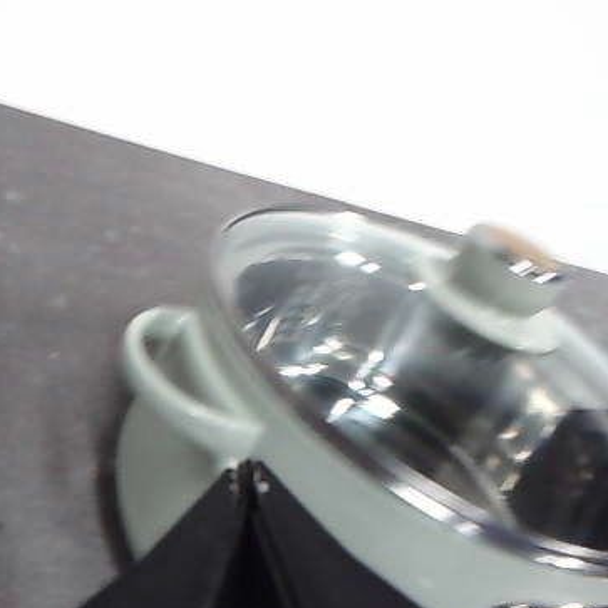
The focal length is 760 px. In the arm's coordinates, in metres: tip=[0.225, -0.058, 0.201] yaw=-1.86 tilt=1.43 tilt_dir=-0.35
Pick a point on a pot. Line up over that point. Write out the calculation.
Pot: pixel (176, 491)
Spot straight below the gripper: below the image
Gap right in the image ≈ 0.018 m
Gap up in the image ≈ 0.129 m
Image right, in the arm's axes = (cos(yaw), sin(yaw)) = (cos(-1.86), sin(-1.86)) = (-0.285, -0.958)
Image up, in the arm's axes = (-sin(yaw), cos(yaw)) = (0.958, -0.285)
Move = gap right × image right + gap up × image up = 0.018 × (-0.285, -0.958) + 0.129 × (0.958, -0.285) = (0.118, -0.054) m
Goal = tip + move = (0.225, -0.058) + (0.118, -0.054) = (0.343, -0.112) m
Length of the move = √(0.118² + (-0.054)²) = 0.130 m
Already lined up (within 0.02 m)? 0.130 ≥ 0.02, so no
